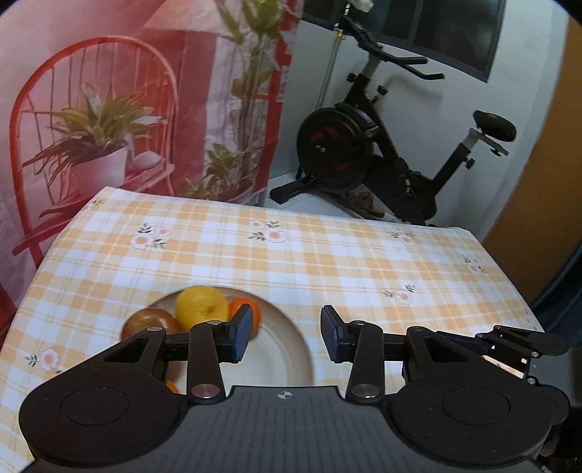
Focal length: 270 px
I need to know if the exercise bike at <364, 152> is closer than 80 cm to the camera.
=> nope
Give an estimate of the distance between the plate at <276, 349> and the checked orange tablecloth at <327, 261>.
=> Best guess: 18.0 cm.
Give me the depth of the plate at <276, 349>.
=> 28.4 cm or so.
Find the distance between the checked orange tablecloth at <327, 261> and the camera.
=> 42.0 cm.
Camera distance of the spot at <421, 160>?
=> I'd estimate 131.4 cm.
